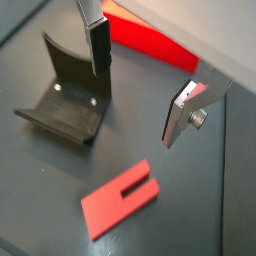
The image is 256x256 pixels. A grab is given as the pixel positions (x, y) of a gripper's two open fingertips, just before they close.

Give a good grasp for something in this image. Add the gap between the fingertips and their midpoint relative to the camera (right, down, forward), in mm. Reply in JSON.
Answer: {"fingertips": [[111, 174], [132, 228]], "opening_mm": 63, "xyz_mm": [-5, 75, 219]}

